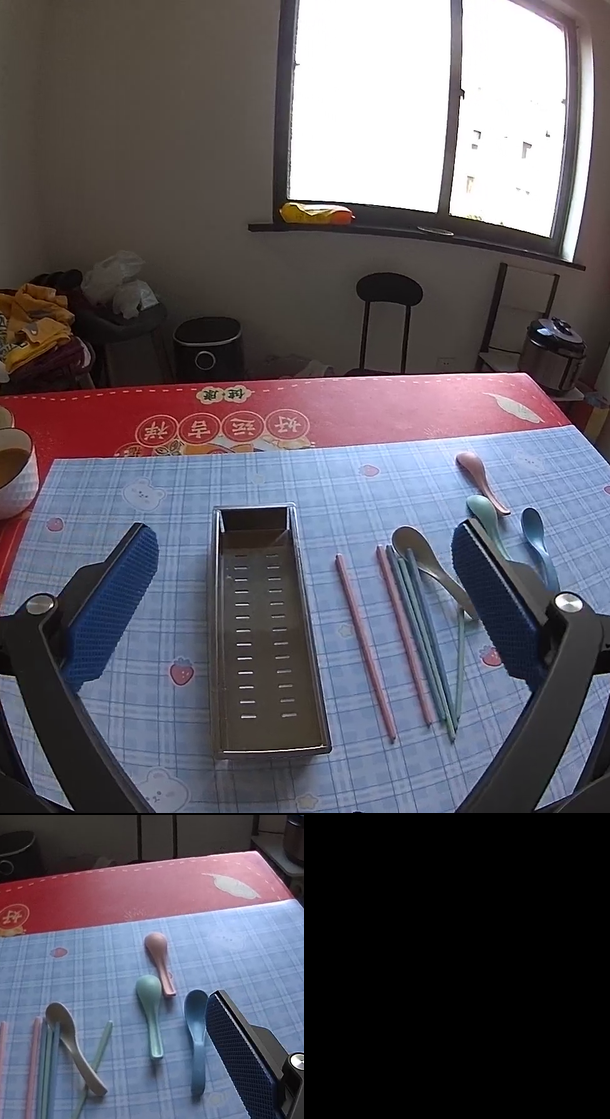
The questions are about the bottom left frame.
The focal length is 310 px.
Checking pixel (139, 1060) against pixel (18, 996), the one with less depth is pixel (139, 1060).
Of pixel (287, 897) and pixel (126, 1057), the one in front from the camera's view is pixel (126, 1057).
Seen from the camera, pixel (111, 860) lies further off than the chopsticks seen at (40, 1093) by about 99.6 cm.
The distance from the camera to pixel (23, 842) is 112.9 cm.
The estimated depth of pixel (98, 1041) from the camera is 40.5 cm.
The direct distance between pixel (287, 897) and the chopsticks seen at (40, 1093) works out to 57.4 cm.
